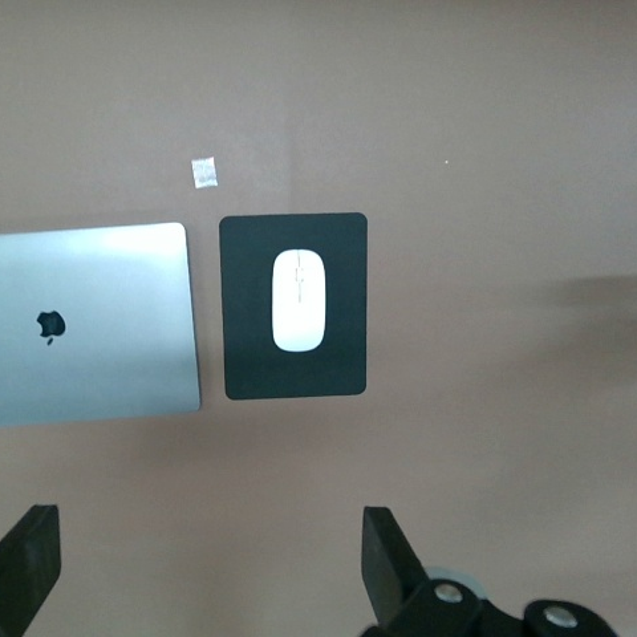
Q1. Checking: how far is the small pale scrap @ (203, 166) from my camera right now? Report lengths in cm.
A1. Close to 54.8 cm.

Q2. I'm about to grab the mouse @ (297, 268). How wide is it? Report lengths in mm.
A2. About 60 mm, judging by the image.

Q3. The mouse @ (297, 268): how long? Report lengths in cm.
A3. Looks like 11.5 cm.

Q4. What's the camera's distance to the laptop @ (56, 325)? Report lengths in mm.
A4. I'd estimate 558 mm.

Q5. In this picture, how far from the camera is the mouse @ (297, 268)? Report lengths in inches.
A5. The mouse @ (297, 268) sits about 22.4 in away.

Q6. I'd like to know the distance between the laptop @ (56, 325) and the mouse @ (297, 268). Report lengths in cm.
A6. 27.1 cm or so.

